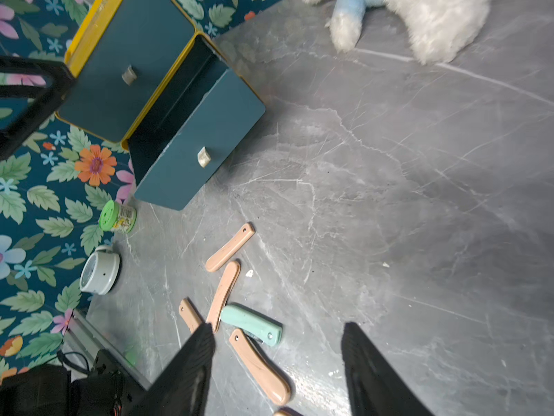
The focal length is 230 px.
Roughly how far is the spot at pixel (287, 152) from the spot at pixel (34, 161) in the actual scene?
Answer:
61.0cm
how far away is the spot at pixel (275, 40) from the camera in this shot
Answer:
45.2cm
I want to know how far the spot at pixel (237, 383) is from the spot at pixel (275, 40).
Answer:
53.6cm
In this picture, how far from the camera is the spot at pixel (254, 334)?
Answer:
29.2cm
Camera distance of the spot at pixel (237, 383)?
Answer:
29.1cm
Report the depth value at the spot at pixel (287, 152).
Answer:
35.3cm
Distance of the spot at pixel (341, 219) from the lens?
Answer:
27.8cm
